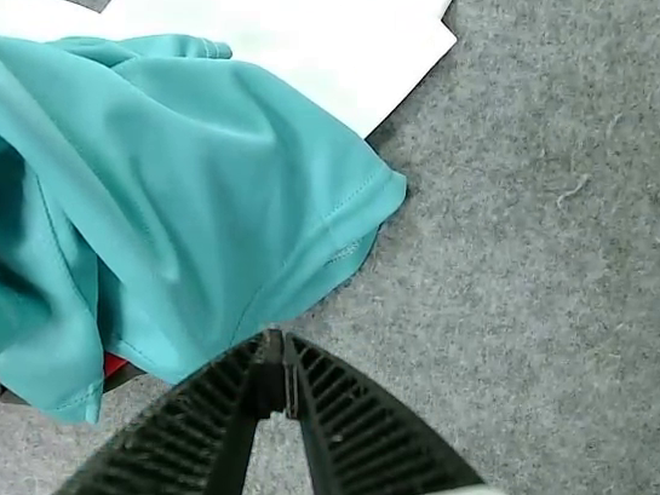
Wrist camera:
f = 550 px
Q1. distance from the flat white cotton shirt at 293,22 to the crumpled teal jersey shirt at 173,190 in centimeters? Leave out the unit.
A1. 11.7

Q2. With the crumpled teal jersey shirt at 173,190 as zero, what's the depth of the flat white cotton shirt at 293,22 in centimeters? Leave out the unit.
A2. 7.4

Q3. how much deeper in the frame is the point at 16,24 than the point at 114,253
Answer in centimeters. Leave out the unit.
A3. 5.9

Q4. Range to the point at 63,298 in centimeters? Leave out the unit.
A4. 17.2

